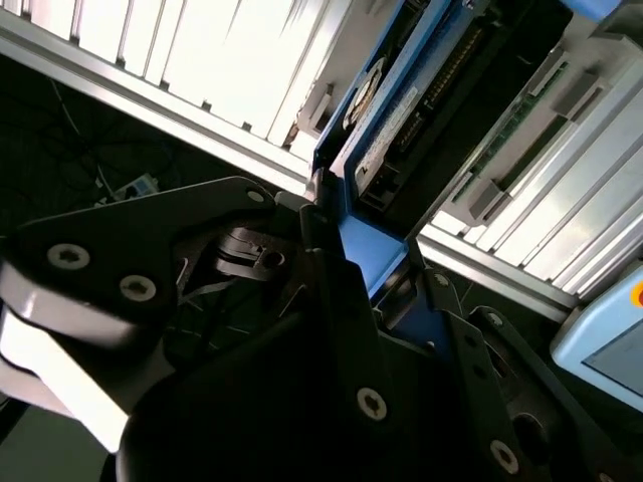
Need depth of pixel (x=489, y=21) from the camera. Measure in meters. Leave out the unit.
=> 0.107
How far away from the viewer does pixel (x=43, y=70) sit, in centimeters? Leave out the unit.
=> 34.4
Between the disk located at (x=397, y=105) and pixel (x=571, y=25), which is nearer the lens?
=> disk located at (x=397, y=105)
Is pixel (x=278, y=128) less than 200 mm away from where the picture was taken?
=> Nope.
